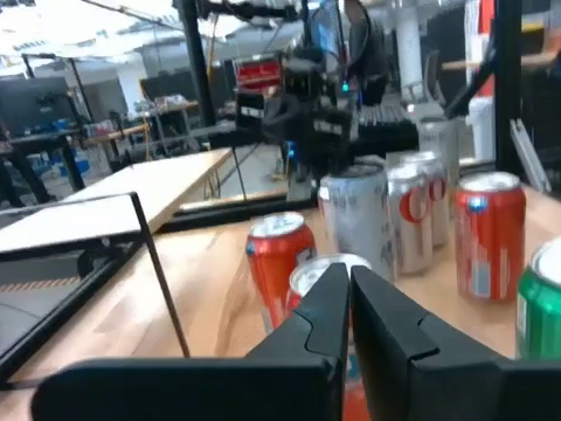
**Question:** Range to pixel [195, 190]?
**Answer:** 0.490 meters

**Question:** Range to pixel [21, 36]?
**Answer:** 4.721 meters

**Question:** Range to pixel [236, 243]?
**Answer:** 0.663 meters

